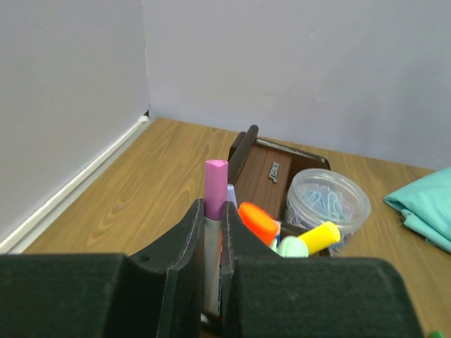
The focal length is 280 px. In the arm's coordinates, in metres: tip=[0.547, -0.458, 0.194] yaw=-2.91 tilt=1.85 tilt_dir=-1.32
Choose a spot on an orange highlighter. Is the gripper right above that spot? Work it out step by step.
Orange highlighter: at (261, 223)
Where the gripper would land: (215, 207)
Offset right in the picture ~ 0.026 m
Offset up in the picture ~ -0.004 m
Picture right, in the arm's axes = (cos(yaw), sin(yaw)) = (cos(-2.91), sin(-2.91)) = (-0.973, -0.230)
Picture up, in the arm's axes = (-sin(yaw), cos(yaw)) = (0.230, -0.973)
Move = offset right * picture right + offset up * picture up = 0.026 * (-0.973, -0.230) + (-0.004) * (0.230, -0.973) = (-0.026, -0.002) m
New position = tip + move = (0.547, -0.458) + (-0.026, -0.002) = (0.521, -0.460) m
Length of the move = sqrt((-0.026)**2 + (-0.002)**2) = 0.026 m
Lined up (within 0.02 m)? 0.026 >= 0.02, so no
